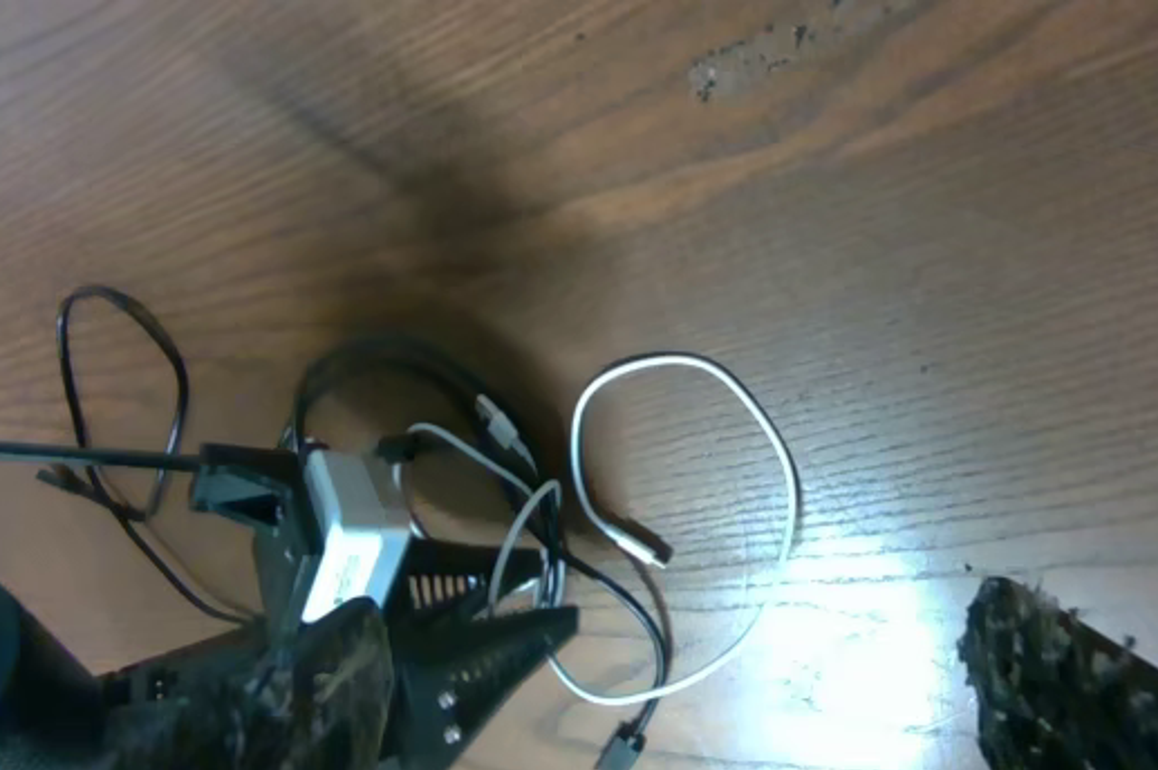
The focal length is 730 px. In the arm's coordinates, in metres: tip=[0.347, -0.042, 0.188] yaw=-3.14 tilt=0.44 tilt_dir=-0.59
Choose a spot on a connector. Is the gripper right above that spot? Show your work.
Connector: pixel (623, 750)
Where the gripper would land: (850, 400)
Gap right in the picture ≈ -0.097 m
Gap up in the picture ≈ -0.182 m
Picture right, in the arm's axes = (cos(yaw), sin(yaw)) = (cos(-3.14), sin(-3.14)) = (-1.000, -0.002)
Picture up, in the arm's axes = (-sin(yaw), cos(yaw)) = (0.002, -1.000)
Move = gap right · picture right + gap up · picture up = -0.097 · (-1.000, -0.002) + (-0.182) · (0.002, -1.000) = (0.097, 0.182) m
Goal = tip + move = (0.347, -0.042) + (0.097, 0.182) = (0.444, 0.140) m
Length of the move = √(0.097² + 0.182²) = 0.206 m
Lined up (within 0.02 m)? 0.206 ≥ 0.02, so no
